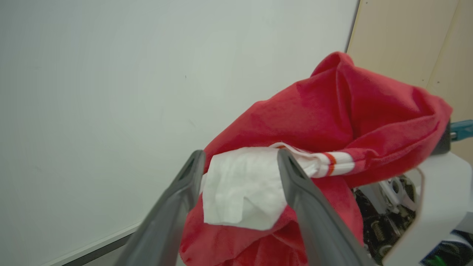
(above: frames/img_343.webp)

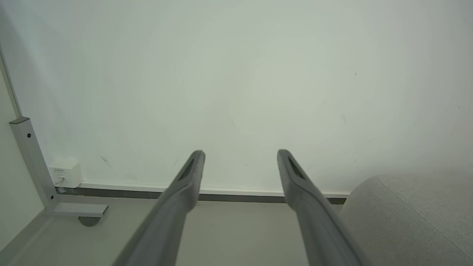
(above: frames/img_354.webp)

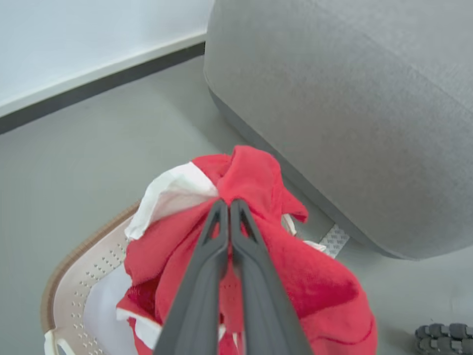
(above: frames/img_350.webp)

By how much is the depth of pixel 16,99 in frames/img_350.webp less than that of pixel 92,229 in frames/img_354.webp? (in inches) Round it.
6
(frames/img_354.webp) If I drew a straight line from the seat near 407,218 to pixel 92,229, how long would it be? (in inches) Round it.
37
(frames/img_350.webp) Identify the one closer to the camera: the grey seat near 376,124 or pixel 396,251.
grey seat near 376,124
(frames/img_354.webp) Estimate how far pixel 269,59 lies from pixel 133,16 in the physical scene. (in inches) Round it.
17
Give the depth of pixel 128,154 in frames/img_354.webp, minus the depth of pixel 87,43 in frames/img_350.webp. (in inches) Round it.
7
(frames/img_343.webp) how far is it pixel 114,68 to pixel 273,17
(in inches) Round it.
27
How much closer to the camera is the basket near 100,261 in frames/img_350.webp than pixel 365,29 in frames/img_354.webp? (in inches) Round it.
10
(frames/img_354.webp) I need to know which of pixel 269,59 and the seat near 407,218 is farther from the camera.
pixel 269,59
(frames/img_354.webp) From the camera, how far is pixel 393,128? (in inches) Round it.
29
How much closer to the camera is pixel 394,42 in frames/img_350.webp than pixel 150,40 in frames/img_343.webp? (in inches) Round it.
8
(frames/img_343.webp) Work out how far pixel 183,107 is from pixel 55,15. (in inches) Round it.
15
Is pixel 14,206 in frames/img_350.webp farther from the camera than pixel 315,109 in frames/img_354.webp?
No
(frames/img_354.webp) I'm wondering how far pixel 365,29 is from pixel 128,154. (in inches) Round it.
37
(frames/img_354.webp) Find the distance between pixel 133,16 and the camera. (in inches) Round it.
20
